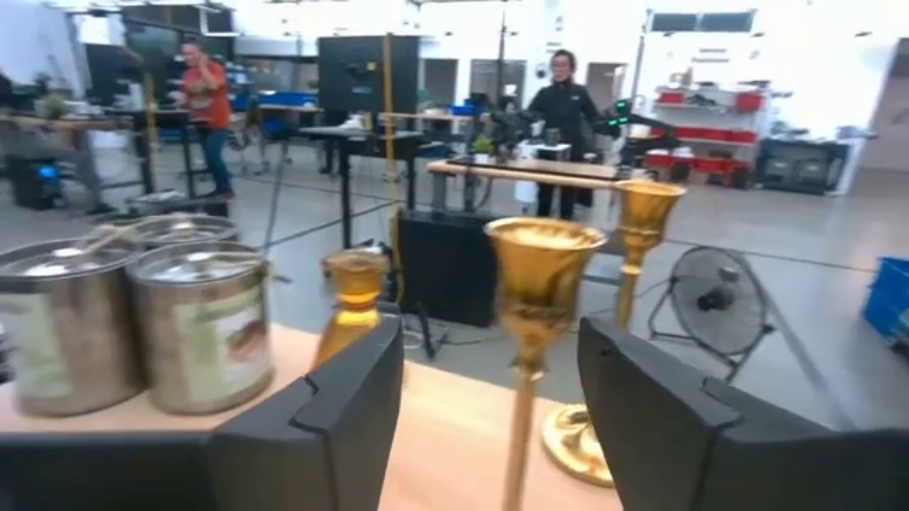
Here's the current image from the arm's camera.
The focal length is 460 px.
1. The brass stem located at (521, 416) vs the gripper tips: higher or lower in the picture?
Lower
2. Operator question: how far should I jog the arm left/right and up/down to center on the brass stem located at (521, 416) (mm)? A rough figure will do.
Right: 16 millimetres / down: 60 millimetres
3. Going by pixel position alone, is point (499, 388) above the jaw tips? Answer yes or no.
No
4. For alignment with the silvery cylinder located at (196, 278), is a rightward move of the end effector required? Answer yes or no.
No
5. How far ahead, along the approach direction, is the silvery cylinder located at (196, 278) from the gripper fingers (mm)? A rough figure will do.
147 millimetres
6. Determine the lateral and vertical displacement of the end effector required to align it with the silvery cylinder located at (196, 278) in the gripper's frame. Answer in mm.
Left: 158 millimetres / down: 48 millimetres
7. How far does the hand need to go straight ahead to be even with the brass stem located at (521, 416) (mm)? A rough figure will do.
45 millimetres
